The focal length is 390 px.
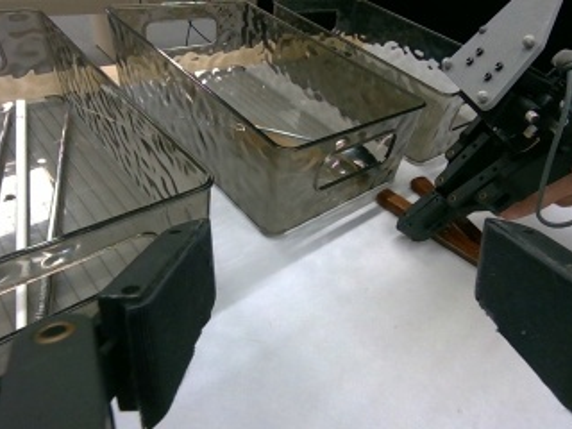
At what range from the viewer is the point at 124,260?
0.246m

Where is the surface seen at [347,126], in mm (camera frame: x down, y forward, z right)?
(-87, 379, 61)

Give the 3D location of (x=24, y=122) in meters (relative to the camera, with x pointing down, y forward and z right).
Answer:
(-0.076, 0.331, -0.214)

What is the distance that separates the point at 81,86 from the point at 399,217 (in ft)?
0.878

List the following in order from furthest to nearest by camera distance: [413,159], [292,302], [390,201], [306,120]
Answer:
[306,120] > [413,159] > [390,201] > [292,302]

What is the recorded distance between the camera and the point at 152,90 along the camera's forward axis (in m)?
0.338

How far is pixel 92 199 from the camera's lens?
0.281 metres

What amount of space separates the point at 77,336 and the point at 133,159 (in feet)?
0.781

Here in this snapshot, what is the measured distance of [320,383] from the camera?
0.205 m

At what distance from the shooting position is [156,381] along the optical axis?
7.1cm

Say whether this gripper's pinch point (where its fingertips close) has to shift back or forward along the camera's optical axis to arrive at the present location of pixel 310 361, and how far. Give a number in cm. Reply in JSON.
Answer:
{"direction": "forward", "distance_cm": 10.2}

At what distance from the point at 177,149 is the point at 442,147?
27.7cm

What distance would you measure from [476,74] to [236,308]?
0.198 meters

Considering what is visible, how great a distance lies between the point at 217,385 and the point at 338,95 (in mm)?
282

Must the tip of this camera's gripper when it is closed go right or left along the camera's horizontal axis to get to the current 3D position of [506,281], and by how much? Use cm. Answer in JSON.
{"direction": "right", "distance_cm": 2.9}

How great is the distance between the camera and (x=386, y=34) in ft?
1.709

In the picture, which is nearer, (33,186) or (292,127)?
(33,186)

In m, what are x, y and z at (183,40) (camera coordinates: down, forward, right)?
(-0.188, 0.425, -0.110)

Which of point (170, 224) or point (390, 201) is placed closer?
point (170, 224)

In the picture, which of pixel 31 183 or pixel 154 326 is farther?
pixel 31 183

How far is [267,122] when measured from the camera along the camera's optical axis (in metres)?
0.395

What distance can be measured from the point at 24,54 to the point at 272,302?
0.300 m

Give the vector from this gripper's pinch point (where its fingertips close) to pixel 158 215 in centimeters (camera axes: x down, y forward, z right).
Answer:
(-0.6, 7.2, -7.8)

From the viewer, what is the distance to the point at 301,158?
0.781ft

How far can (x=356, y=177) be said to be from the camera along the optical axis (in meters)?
0.300

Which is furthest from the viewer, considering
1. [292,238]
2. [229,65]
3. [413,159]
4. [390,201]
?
[229,65]

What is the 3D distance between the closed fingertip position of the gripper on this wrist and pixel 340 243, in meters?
0.174
